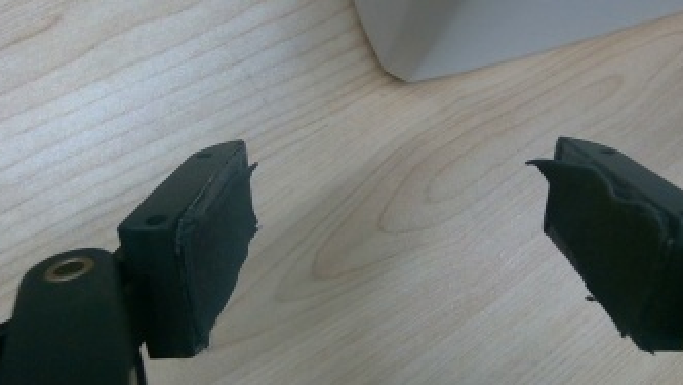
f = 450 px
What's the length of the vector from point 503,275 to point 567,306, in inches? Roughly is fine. about 1 inch
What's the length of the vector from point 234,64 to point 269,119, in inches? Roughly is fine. about 1 inch
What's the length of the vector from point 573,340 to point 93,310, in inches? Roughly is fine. about 7 inches
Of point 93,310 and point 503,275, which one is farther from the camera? point 503,275
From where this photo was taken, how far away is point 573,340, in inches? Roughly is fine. about 7 inches
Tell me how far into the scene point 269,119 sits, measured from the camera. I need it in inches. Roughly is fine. about 7 inches
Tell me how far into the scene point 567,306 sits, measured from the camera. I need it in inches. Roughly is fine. about 7 inches
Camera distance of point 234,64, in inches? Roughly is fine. about 7 inches
